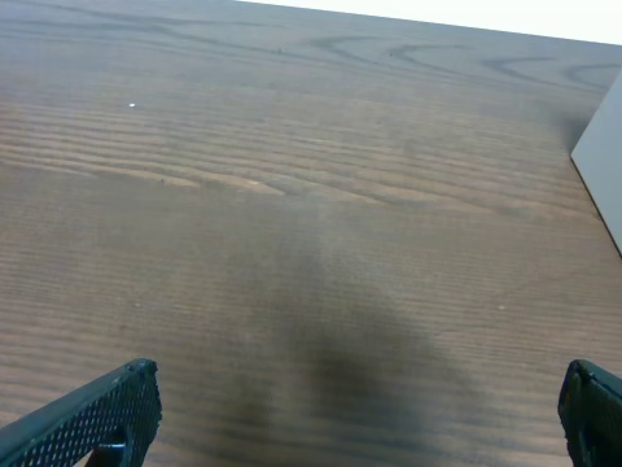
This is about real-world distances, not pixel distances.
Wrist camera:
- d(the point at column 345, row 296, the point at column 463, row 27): 44.6 cm.
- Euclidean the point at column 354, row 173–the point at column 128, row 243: 16.7 cm.
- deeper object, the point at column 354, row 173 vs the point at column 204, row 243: The point at column 354, row 173.
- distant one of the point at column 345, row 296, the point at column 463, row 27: The point at column 463, row 27.
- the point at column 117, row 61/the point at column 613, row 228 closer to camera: The point at column 613, row 228.
